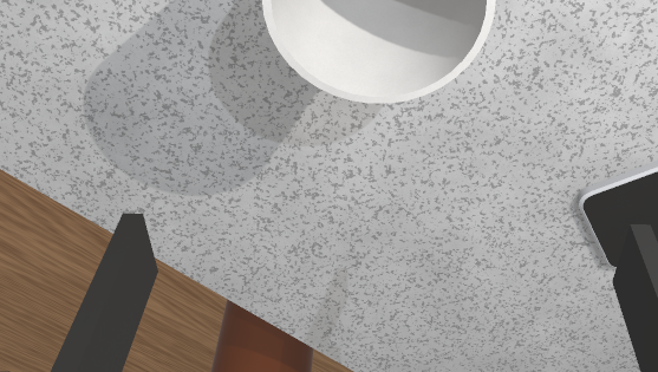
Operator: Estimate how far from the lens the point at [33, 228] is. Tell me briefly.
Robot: 1.665 m, roughly.
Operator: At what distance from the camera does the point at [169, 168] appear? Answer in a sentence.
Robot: The point at [169, 168] sits about 0.423 m away.
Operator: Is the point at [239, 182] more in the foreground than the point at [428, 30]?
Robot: no
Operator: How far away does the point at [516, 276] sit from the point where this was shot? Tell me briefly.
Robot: About 0.468 m from the camera.
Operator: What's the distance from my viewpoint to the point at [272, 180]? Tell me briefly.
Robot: Approximately 0.425 m.
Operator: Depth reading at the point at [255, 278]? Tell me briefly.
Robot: About 0.482 m from the camera.
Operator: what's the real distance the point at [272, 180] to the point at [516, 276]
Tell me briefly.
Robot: Estimated: 0.178 m.
